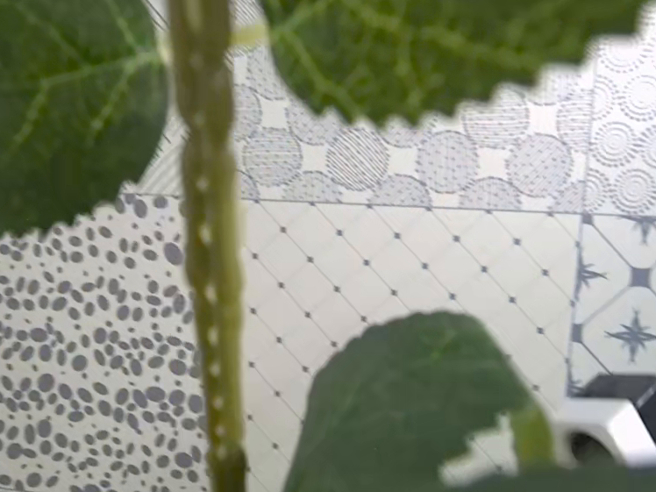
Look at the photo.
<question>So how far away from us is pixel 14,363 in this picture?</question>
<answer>approx. 64.5 cm</answer>
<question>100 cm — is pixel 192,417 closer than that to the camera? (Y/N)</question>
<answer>Y</answer>
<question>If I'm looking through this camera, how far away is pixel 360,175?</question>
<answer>approx. 61.2 cm</answer>
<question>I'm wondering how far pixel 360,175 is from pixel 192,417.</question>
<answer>approx. 31.0 cm</answer>
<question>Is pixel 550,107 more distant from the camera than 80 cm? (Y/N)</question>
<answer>N</answer>
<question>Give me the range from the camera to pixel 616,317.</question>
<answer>approx. 63.8 cm</answer>
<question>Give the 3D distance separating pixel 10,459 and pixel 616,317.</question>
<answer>approx. 67.9 cm</answer>
